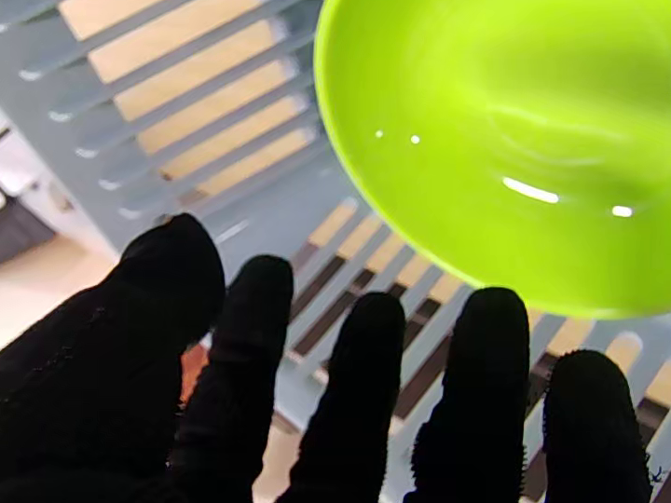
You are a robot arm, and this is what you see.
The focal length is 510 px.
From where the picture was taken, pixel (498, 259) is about 8.5in away.
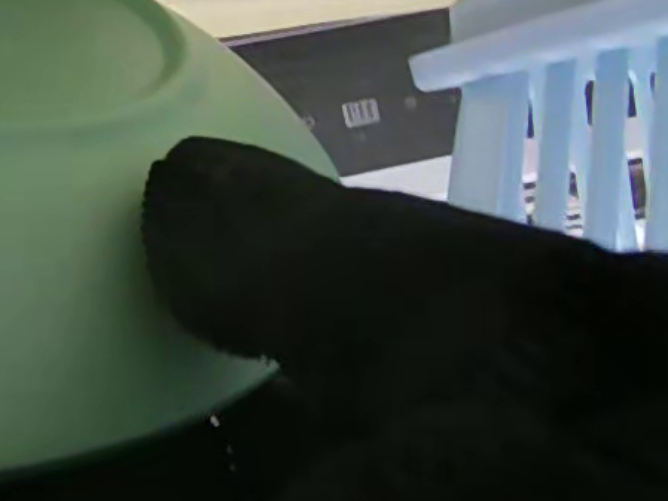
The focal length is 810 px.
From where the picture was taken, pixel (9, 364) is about 3.3in away.
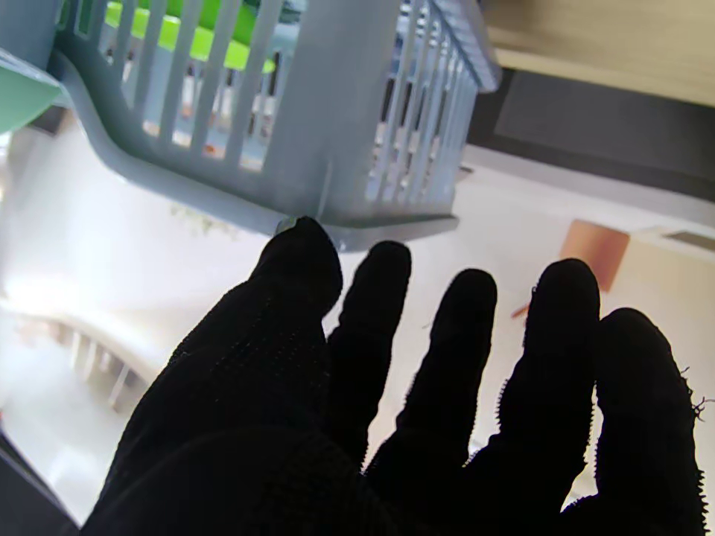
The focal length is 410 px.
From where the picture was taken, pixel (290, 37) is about 7.1in away.
